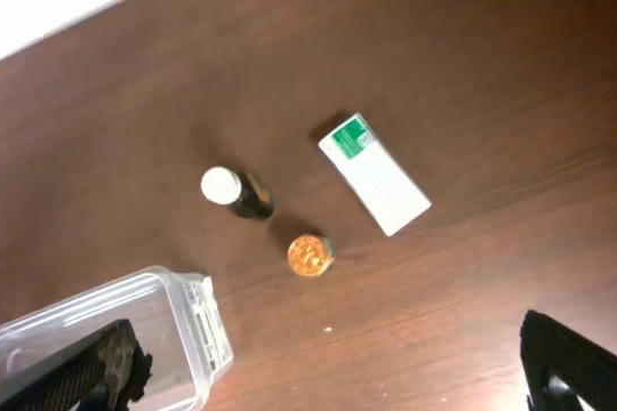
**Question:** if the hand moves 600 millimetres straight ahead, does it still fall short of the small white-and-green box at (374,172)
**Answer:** no

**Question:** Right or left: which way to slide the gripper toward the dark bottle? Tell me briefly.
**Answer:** For the dark bottle, it's left.

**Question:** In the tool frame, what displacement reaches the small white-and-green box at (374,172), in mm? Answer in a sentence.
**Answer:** The gripper should go 60 millimetres right, 60 millimetres down and 294 millimetres forward.

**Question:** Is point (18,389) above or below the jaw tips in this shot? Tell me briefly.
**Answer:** Point (18,389) appears below the jaw tips in the shot.

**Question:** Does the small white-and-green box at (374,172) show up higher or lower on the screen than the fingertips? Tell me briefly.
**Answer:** The small white-and-green box at (374,172) is higher in the 2D image.

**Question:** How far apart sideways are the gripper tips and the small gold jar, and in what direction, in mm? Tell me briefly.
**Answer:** For the small gold jar: 7 millimetres left.

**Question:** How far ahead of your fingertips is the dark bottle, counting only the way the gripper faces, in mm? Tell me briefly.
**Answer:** 223 millimetres more.

